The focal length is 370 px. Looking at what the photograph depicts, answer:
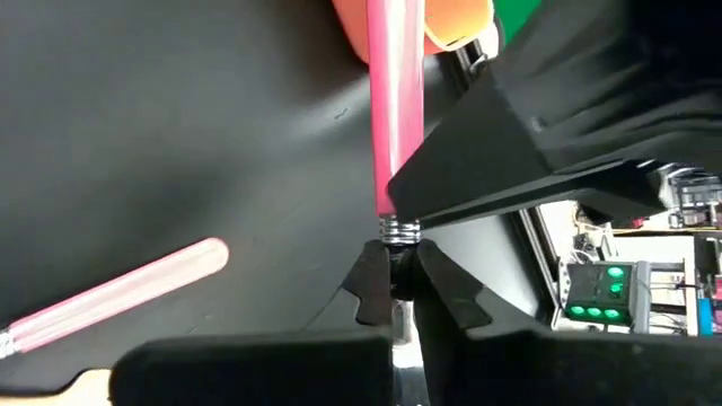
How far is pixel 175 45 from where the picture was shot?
0.22 m

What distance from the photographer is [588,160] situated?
0.252 ft

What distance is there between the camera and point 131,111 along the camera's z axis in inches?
7.69

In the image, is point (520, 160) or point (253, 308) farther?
point (253, 308)

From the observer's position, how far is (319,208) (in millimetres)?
283

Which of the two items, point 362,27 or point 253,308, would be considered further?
point 362,27

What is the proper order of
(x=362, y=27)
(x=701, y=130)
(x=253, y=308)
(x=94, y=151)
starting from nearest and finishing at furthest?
(x=701, y=130)
(x=94, y=151)
(x=253, y=308)
(x=362, y=27)

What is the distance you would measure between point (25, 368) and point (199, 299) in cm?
7.6

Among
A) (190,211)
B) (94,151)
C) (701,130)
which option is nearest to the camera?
(701,130)

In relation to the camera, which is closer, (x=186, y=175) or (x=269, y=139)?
(x=186, y=175)

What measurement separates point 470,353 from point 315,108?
0.837 ft

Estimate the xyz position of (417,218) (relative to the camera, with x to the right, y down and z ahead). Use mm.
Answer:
(15, 3, 96)

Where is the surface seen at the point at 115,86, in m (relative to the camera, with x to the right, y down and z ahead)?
(-0.128, -0.062, 0.191)

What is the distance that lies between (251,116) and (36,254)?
0.452 feet

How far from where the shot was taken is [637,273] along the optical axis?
283.8 centimetres

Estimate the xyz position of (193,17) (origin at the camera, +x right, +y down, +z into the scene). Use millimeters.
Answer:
(-103, -116, 226)

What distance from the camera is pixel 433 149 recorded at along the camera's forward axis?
0.302ft

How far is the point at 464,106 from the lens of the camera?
0.09 meters

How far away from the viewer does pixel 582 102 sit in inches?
3.07

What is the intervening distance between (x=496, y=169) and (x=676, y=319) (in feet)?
11.91

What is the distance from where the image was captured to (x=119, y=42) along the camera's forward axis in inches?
7.65

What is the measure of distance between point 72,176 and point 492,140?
0.623 feet

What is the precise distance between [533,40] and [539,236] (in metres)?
0.58
